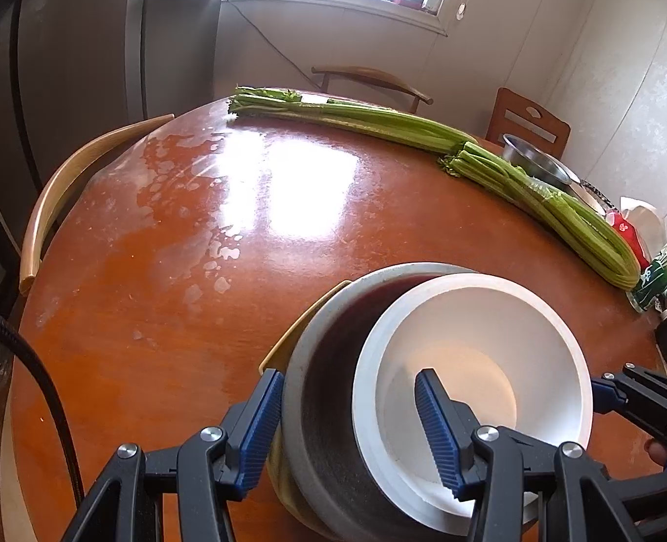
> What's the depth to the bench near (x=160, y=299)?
roughly 19.6 centimetres
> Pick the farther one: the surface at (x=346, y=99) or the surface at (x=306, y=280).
the surface at (x=346, y=99)
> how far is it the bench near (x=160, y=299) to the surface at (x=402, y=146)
roughly 41.4 centimetres
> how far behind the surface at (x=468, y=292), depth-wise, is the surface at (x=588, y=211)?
roughly 23.1 centimetres
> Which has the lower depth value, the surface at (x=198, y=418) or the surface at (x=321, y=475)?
the surface at (x=321, y=475)
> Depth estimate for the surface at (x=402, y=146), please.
roughly 45.1 centimetres
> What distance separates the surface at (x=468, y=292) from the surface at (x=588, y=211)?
roughly 44.0 centimetres
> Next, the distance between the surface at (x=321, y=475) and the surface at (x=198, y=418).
roughly 9.7 centimetres
